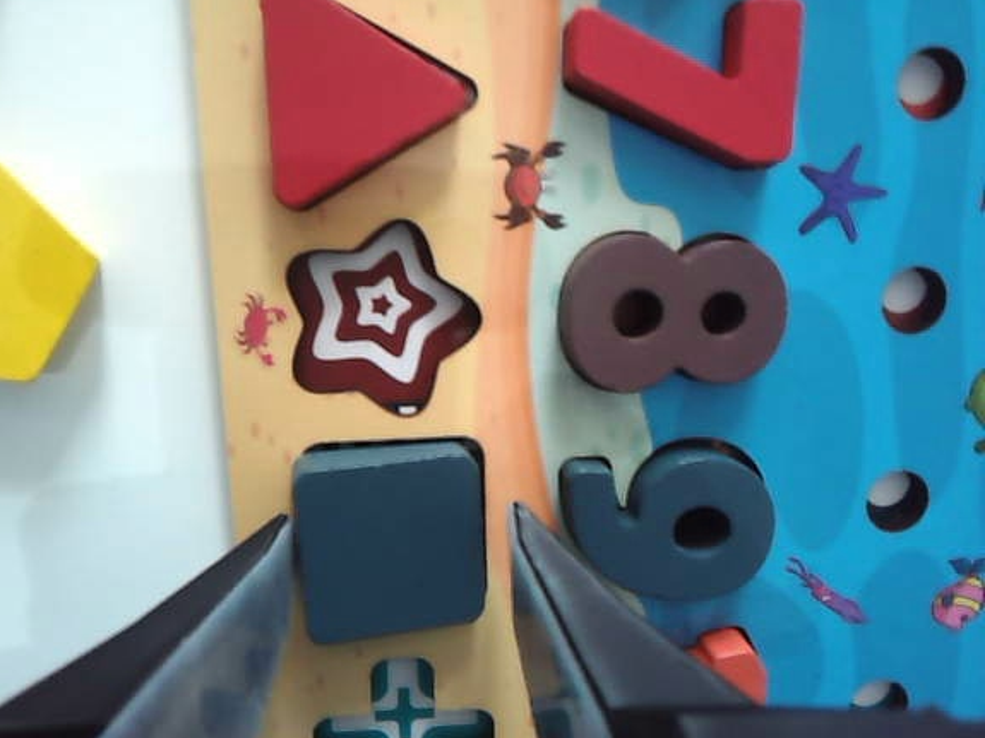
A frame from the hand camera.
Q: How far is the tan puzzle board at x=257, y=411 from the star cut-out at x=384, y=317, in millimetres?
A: 29 mm.
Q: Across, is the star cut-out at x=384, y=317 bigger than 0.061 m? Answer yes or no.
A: No.
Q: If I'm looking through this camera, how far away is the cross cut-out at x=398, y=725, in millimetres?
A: 154 mm.
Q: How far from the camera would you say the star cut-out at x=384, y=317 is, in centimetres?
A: 14.2 cm.
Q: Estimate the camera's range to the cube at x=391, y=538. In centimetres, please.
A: 12.3 cm.
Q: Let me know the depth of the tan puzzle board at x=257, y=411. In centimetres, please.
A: 14.1 cm.
